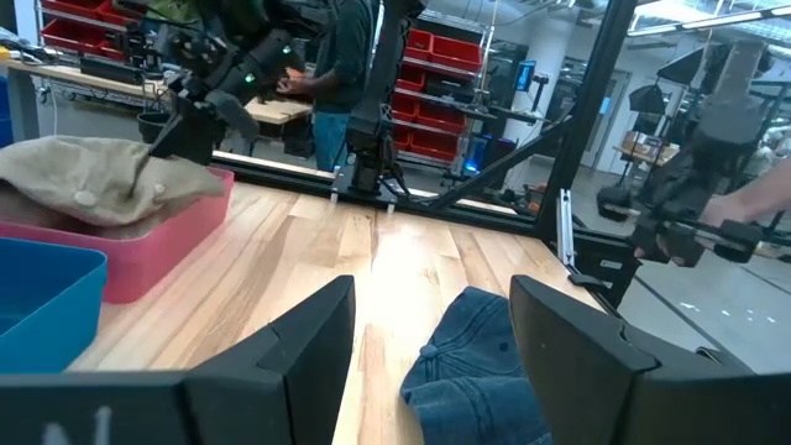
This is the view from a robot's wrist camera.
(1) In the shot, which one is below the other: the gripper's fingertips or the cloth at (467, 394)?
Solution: the cloth at (467, 394)
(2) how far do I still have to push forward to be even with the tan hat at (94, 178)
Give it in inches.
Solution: 11.2 inches
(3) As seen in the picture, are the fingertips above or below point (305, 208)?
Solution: below
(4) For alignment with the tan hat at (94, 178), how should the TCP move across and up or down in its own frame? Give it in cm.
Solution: left: 31.1 centimetres, then down: 3.3 centimetres
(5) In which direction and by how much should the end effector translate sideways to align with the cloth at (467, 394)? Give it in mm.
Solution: right: 40 millimetres
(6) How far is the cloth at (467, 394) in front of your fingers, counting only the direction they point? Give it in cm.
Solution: 13.8 centimetres
